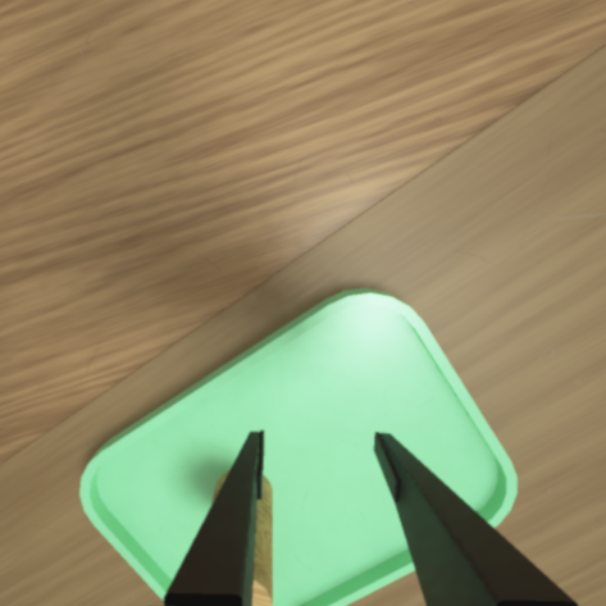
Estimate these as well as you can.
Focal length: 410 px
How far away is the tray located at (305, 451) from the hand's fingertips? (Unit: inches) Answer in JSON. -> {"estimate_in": 3.7}
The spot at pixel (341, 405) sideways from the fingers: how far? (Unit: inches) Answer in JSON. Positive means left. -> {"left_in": -0.8}
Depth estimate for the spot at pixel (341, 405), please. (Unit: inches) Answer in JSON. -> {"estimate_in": 8.7}
